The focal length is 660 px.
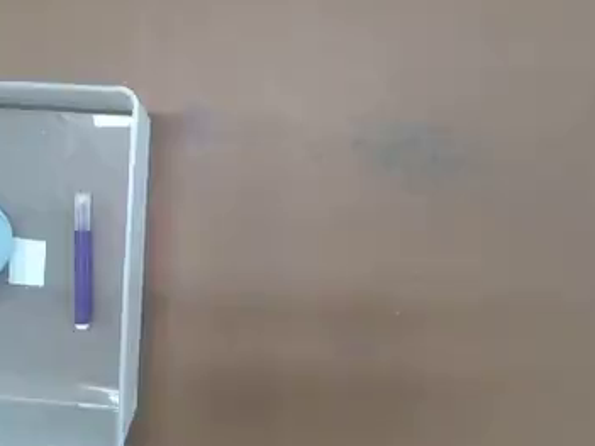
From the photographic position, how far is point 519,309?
65.3 cm

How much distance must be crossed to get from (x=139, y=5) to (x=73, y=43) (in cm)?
7.2

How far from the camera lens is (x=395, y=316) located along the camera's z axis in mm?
648

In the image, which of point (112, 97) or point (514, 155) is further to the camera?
point (514, 155)

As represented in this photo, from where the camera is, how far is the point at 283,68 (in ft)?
2.063

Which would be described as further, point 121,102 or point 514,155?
point 514,155

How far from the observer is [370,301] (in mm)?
646

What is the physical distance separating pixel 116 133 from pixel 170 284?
6.10 inches

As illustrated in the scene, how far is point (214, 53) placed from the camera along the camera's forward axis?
24.61 inches

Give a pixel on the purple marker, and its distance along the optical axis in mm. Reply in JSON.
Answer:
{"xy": [83, 268], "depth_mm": 627}

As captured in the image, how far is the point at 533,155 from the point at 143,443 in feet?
1.562

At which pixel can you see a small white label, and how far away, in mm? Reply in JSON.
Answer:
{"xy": [29, 262], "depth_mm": 628}

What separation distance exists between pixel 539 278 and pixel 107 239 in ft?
1.383

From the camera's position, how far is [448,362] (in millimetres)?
654

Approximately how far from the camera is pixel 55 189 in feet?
2.049

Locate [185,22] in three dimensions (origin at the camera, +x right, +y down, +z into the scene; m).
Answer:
(-0.106, -0.188, 0.622)

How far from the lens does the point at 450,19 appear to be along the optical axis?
2.076 feet

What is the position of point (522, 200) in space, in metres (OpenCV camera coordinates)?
(0.213, -0.020, 0.646)
